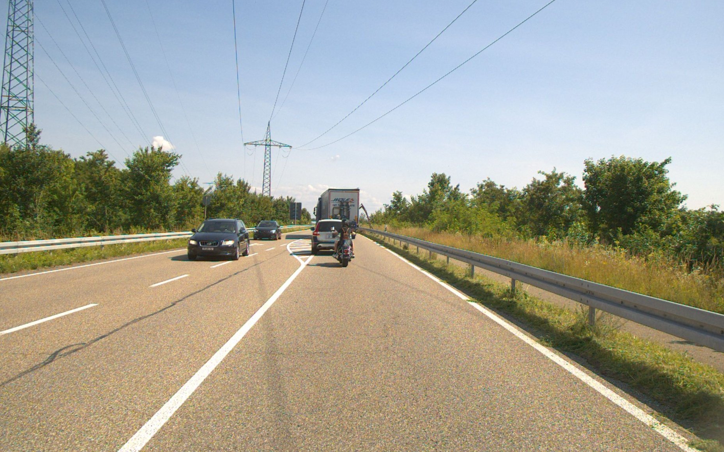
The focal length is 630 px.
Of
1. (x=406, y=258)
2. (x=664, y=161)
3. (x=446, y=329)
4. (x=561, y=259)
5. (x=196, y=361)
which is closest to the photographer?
(x=196, y=361)

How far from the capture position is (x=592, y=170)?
38.6 meters

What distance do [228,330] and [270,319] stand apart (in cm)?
107

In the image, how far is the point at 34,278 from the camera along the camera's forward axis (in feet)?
51.0

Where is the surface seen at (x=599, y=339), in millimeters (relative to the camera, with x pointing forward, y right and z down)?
(7539, 2828, 1295)

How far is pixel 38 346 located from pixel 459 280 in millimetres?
10291

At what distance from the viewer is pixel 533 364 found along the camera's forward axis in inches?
266

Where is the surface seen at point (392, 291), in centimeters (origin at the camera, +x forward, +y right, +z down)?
(1344, 65, 134)

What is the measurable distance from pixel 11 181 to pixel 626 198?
31.3m

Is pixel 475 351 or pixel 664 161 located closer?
pixel 475 351

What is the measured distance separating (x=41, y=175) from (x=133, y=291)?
825 inches

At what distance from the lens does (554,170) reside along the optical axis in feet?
164

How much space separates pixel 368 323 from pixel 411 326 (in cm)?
67

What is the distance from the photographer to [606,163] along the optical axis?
3890 centimetres

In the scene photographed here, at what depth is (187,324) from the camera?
9057 millimetres

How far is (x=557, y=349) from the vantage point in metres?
7.50

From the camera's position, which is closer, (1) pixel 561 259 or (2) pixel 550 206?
(1) pixel 561 259

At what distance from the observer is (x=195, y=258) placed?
949 inches

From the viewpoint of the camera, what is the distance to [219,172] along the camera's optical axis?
6767cm

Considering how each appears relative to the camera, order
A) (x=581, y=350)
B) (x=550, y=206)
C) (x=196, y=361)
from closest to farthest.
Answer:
1. (x=196, y=361)
2. (x=581, y=350)
3. (x=550, y=206)

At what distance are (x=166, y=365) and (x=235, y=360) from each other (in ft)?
2.51

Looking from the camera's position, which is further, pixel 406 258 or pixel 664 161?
pixel 664 161

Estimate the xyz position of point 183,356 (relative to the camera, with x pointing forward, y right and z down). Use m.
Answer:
(6.99, -1.96, 1.37)
